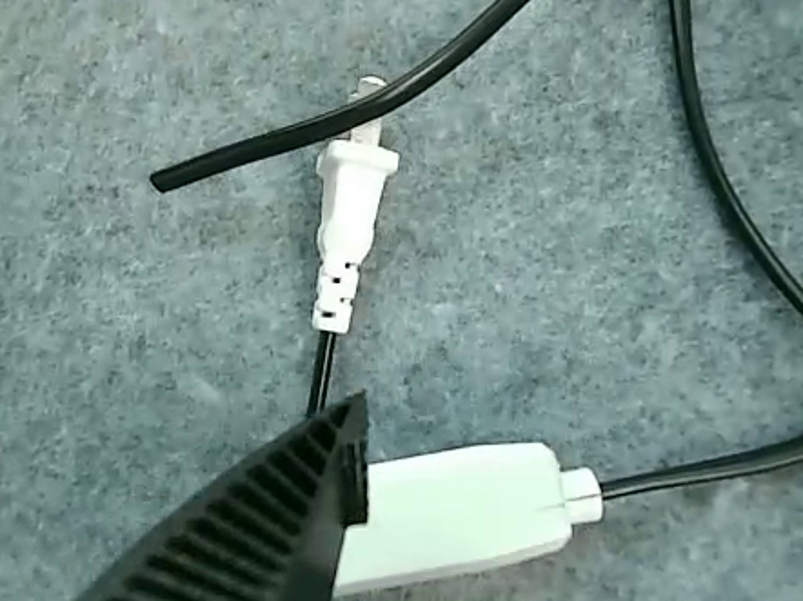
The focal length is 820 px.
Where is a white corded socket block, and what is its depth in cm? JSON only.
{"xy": [475, 507], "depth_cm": 14.0}
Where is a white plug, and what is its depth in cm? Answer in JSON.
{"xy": [353, 169], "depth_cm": 16.5}
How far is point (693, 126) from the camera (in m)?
0.174
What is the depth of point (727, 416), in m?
0.163
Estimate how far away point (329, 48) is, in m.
0.193
